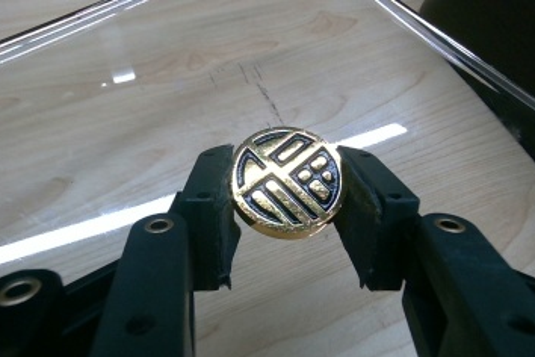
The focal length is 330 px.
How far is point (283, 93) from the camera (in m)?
0.205
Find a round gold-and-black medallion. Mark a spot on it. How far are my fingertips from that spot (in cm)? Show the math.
Where the fingertips would meet: pixel (291, 200), depth ~ 11.2 cm
Round gold-and-black medallion: pixel (287, 182), depth ~ 9.8 cm
Ahead = object depth - fingertip depth = 9.8 - 11.2 = -1.4 cm
Right of the fingertips ~ -0.2 cm
Down from the fingertips ~ -0.6 cm
Distance = sqrt(ahead**2 + right**2 + down**2) = sqrt((-1.4)**2 + (-0.2)**2 + (-0.6)**2) = 1.5 cm
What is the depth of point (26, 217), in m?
0.155
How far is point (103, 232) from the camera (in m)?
0.156
